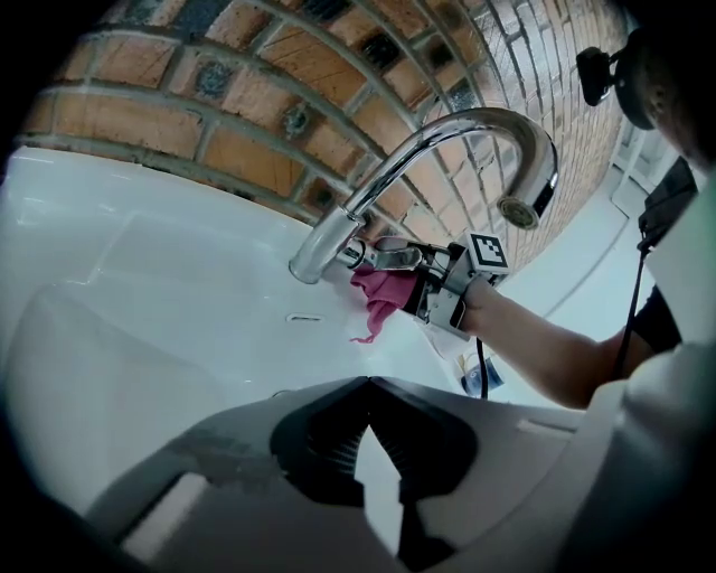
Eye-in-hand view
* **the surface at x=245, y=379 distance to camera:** 19.5 cm
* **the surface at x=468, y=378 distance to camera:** 34.5 cm
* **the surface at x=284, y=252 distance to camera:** 21.3 cm
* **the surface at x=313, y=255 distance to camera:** 19.5 cm
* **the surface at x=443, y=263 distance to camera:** 21.3 cm
